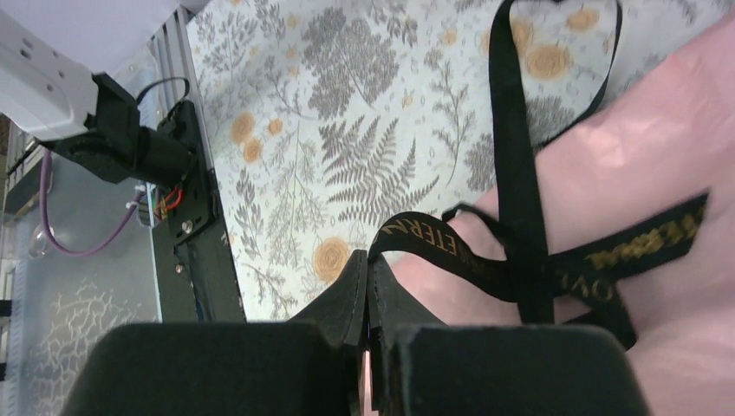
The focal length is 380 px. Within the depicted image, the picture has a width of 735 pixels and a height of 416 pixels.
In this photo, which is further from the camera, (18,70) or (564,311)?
(18,70)

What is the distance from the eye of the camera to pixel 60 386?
1.638 feet

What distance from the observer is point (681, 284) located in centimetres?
19.0

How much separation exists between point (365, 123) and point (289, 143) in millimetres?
94

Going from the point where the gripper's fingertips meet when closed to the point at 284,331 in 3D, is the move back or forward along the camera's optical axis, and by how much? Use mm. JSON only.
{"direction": "back", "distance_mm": 116}

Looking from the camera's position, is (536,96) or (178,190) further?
(178,190)

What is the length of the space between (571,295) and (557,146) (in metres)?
0.093

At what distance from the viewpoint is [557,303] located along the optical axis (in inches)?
8.39

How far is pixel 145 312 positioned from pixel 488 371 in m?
0.514

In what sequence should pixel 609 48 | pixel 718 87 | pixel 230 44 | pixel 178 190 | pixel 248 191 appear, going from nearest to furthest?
pixel 718 87 < pixel 609 48 < pixel 248 191 < pixel 178 190 < pixel 230 44

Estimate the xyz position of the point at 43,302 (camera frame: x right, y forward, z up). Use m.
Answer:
(-0.513, 0.580, -0.141)

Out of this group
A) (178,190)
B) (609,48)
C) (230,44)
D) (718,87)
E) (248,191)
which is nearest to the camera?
(718,87)

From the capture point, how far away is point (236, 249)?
40.3cm

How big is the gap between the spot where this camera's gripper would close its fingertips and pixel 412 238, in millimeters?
19

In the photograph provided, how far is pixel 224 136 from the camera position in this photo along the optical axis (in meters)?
0.460

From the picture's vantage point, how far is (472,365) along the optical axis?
0.031 metres

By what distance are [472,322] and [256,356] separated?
0.205 metres

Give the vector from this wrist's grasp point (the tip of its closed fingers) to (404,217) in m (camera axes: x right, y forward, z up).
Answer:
(0.014, 0.006, 0.016)

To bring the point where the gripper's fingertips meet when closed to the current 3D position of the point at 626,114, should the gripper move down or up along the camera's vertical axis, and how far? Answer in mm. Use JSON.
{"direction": "up", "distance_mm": 74}

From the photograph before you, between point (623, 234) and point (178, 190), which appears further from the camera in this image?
point (178, 190)

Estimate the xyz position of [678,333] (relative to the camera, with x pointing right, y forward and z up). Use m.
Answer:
(0.151, 0.182, -0.059)

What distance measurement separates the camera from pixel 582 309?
0.209 meters

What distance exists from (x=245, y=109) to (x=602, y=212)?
1.289ft

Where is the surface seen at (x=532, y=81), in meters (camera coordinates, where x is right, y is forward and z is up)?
(0.125, 0.287, 0.101)

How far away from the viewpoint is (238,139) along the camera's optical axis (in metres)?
0.445

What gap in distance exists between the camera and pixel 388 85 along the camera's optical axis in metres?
0.355

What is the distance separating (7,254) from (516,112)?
2.908 feet
